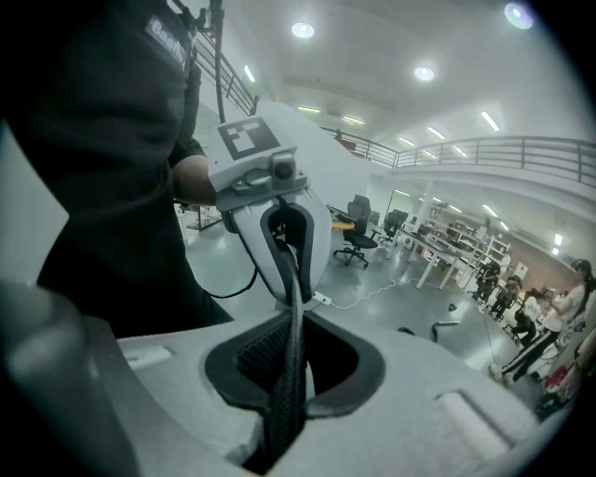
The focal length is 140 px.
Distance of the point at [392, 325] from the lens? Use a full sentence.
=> The point at [392, 325] sits 1.08m from the camera.
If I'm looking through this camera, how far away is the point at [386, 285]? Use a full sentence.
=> Looking through the camera, the point at [386, 285] is about 1.70m away.
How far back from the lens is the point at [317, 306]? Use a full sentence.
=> Looking through the camera, the point at [317, 306] is about 1.23m away.
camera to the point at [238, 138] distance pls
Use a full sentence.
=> The point at [238, 138] is at a depth of 0.13m.
